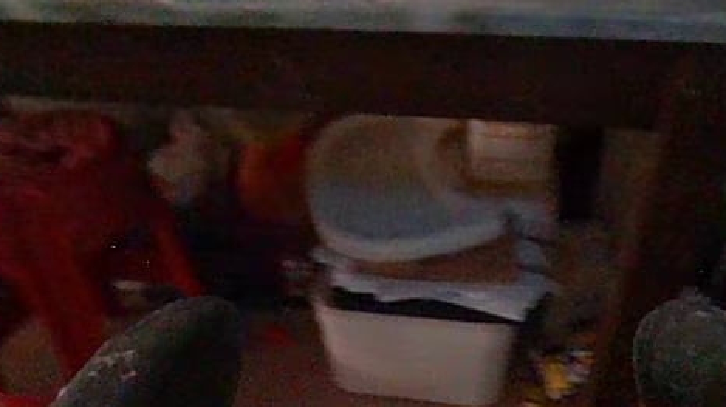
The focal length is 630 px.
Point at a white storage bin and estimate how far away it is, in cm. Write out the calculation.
Pixel: (421, 335)
Edge pixels: (322, 343), (507, 369)
Apparent span = √((507 − 322)² + (369 − 343)²) = 187 px
Physical span ≈ 29.9 cm
Distance = focal length × physical span ÷ apparent span = 630 × 29.9 ÷ 187 = 100.7 cm
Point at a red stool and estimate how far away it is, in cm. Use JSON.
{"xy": [28, 235], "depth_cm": 82.6}
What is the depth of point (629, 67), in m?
0.46
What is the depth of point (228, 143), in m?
1.12
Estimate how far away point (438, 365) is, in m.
1.00
